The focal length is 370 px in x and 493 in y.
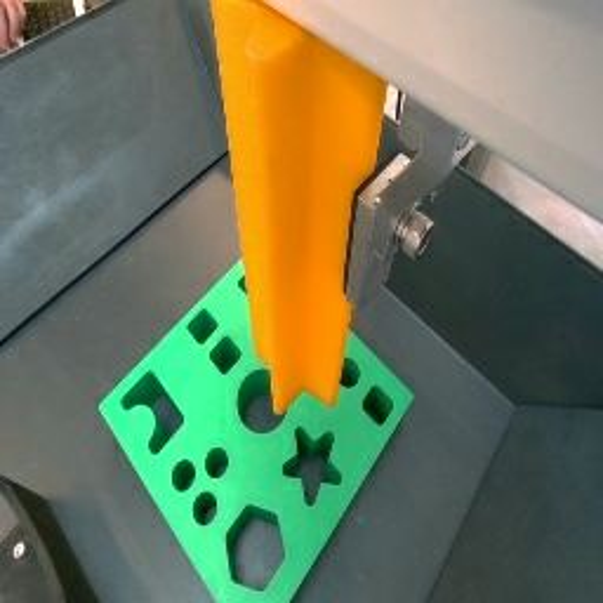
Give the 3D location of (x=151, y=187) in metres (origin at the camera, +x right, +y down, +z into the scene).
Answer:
(-0.209, -0.125, 0.536)

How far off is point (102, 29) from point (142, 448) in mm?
424

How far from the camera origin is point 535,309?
366 mm

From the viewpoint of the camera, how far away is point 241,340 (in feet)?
1.321

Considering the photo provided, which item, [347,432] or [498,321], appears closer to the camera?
[347,432]

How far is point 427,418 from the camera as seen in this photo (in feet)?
1.383

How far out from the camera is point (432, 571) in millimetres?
356

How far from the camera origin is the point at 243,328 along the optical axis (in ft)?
1.340

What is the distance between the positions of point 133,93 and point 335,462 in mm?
464

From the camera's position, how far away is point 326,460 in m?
0.393

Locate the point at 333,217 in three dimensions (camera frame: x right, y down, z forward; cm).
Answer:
(1.4, -2.3, 13.3)

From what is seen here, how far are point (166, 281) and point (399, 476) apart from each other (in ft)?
1.127

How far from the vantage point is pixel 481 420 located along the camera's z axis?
42.1 cm

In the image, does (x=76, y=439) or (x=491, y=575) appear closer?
(x=491, y=575)

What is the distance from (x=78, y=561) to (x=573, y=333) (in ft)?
1.663

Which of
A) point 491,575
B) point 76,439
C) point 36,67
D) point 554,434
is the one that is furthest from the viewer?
point 36,67

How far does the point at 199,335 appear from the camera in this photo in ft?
1.416

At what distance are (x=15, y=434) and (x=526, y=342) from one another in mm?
564

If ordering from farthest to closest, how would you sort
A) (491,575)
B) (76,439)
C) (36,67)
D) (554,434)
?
(36,67) > (76,439) > (554,434) > (491,575)

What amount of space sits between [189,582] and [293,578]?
0.111m

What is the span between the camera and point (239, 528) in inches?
13.90

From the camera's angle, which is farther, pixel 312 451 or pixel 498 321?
pixel 498 321

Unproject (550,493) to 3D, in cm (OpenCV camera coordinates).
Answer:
(23.9, 13.5, 34.0)
